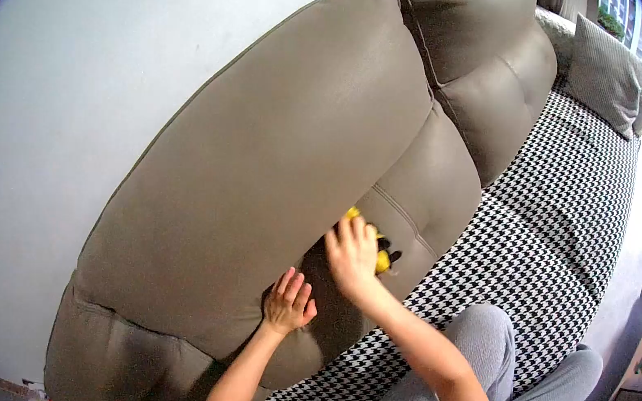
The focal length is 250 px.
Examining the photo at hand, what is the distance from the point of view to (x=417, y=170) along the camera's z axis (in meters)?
0.450

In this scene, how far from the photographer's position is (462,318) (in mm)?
380

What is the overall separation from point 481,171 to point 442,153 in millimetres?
195

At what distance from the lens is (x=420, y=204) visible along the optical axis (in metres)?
0.459

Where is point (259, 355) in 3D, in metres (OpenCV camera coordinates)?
(-0.120, 0.300, 0.412)

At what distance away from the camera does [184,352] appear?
1.520 feet

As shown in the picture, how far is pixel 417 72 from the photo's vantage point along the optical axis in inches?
14.69

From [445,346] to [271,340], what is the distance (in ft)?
1.057

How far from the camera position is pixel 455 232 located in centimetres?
52.2

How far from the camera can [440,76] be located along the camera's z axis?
1.572ft

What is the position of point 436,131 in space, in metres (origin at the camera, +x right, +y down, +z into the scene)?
(0.238, -0.145, 0.470)

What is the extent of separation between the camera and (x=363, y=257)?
382 millimetres

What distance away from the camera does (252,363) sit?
40.0cm

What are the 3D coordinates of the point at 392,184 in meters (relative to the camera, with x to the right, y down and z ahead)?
(0.129, -0.030, 0.440)
